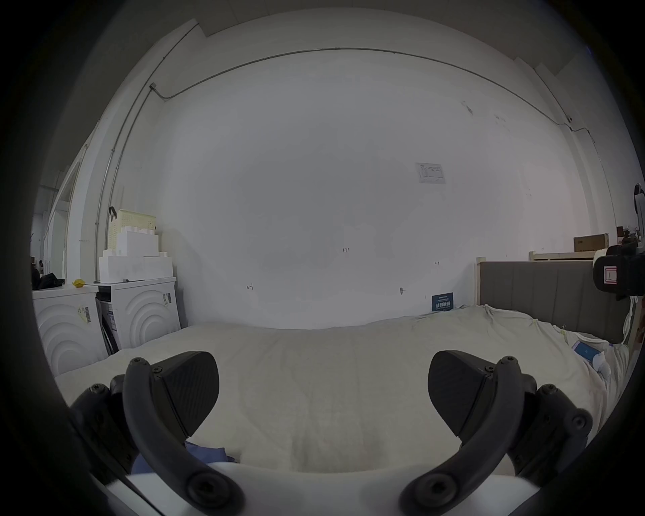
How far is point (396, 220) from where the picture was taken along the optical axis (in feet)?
3.773

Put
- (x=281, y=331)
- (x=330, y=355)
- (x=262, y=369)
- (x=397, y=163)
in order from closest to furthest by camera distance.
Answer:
(x=262, y=369)
(x=330, y=355)
(x=281, y=331)
(x=397, y=163)

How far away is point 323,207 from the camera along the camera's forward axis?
117.9cm

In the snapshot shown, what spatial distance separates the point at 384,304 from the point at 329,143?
115.1 centimetres

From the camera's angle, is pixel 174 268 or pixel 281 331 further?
pixel 174 268

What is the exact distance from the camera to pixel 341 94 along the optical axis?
3.898 feet

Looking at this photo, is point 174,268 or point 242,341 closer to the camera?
point 242,341

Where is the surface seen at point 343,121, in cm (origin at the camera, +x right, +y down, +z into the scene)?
(15.4, -102.9, 118.2)

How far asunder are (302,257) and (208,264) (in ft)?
2.343

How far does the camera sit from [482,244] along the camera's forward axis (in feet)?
3.593

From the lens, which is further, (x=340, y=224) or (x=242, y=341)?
(x=340, y=224)

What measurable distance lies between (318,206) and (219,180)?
807mm

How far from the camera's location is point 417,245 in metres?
1.138

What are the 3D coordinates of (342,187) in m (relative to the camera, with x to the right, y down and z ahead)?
(0.125, -0.457, 1.175)

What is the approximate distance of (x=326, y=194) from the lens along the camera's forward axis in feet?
3.871

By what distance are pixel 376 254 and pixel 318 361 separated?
0.734 metres

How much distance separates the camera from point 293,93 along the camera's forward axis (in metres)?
1.214

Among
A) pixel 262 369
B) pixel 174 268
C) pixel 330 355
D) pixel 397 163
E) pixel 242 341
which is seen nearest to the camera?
pixel 262 369

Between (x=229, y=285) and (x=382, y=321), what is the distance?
1.032 m

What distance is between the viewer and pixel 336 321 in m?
1.150

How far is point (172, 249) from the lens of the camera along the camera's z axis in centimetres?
126.0

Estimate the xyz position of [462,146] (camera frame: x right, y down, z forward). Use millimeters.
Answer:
(1149, -920, 1112)

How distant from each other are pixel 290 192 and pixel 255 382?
1.078 metres
